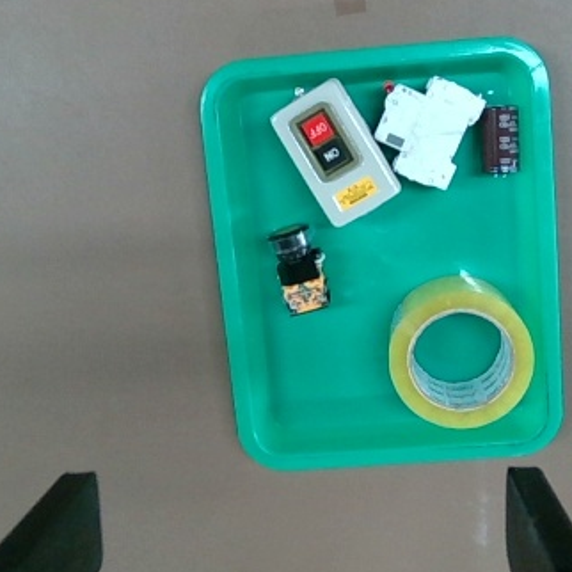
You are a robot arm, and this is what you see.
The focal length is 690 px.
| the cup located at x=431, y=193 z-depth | not found |
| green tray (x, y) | x=311, y=375 |
